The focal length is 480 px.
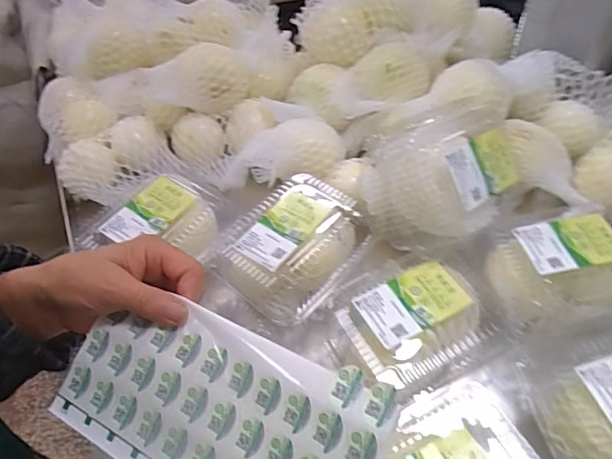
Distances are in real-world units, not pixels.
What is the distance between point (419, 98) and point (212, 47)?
0.29 m

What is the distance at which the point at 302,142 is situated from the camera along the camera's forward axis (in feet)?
2.05

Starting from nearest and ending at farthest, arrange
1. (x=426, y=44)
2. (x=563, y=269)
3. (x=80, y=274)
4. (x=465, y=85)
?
(x=80, y=274)
(x=563, y=269)
(x=465, y=85)
(x=426, y=44)

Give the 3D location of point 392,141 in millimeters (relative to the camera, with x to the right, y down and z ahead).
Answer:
(85, -87, 483)

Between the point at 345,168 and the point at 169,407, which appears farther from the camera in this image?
the point at 345,168

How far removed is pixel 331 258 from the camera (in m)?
0.51

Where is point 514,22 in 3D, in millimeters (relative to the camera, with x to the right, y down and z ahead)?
(314, -311, 750)

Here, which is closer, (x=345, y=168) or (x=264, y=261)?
(x=264, y=261)

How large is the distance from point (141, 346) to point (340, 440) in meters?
0.15

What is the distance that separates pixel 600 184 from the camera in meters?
0.58

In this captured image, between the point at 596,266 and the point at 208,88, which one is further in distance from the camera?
the point at 208,88

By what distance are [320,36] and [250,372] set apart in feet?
1.76

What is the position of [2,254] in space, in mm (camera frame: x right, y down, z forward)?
(-229, 19, 359)

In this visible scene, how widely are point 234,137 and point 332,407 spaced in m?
0.48

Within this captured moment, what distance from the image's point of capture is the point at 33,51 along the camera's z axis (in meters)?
0.89

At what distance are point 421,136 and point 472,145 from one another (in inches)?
2.30

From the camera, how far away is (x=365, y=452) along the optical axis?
0.839 feet

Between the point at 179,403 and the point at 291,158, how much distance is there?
0.38 metres

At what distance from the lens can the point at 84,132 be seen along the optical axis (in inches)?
27.00

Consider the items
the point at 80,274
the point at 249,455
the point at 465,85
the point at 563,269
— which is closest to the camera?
the point at 249,455

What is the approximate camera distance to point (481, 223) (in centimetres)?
48.9

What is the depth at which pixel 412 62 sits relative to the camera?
25.76 inches

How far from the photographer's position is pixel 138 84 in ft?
2.31
